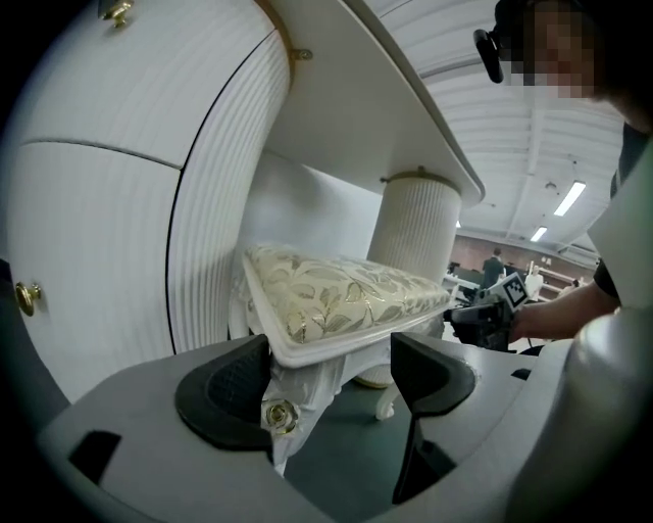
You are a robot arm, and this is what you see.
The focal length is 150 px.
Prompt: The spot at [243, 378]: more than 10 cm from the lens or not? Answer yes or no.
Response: No.

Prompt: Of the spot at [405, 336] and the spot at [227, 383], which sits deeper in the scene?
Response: The spot at [405, 336].

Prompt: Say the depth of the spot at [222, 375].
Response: 4.4 cm.

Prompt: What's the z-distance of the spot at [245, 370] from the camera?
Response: 5.7 cm.

